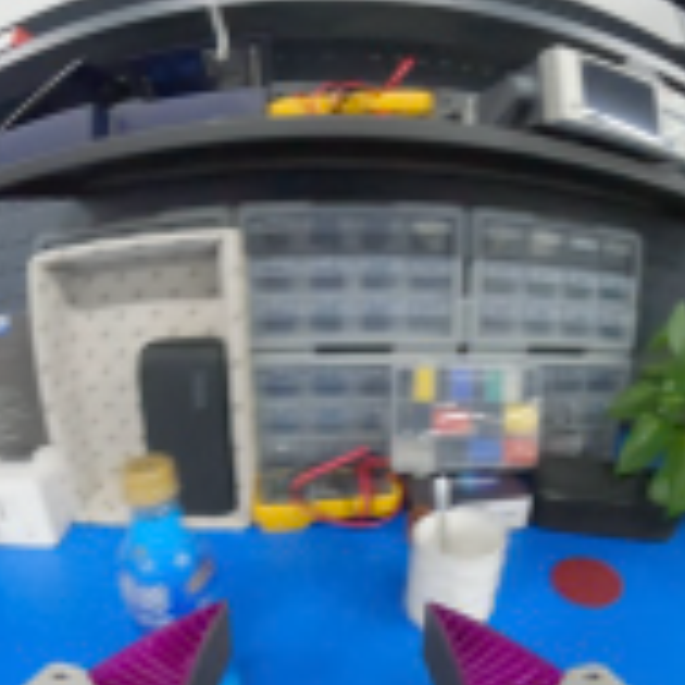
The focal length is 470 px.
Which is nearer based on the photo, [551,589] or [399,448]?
[551,589]

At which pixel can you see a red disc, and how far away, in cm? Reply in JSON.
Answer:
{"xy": [589, 584], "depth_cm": 42.2}

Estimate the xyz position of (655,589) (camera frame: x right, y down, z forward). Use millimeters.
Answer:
(364, 261, 396)

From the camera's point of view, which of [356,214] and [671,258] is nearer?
[356,214]

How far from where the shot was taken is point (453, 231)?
1.889 ft

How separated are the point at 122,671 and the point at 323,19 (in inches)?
28.07

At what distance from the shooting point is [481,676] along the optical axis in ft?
0.286

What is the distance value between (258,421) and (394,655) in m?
0.357

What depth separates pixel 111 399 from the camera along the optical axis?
589mm

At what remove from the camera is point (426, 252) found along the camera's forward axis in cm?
58.3

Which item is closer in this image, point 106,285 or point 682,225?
point 106,285

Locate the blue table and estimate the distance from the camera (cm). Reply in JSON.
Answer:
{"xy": [323, 633], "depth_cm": 38.5}

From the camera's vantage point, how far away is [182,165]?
1.854 feet

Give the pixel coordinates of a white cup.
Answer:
(464, 551)

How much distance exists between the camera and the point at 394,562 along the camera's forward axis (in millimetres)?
487

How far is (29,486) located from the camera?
0.471 m

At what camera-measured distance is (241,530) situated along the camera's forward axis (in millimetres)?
543

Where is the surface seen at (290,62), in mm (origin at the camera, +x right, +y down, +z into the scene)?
(-73, -440, 638)

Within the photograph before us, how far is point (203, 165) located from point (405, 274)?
0.305 meters

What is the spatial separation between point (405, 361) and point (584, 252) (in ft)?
0.987
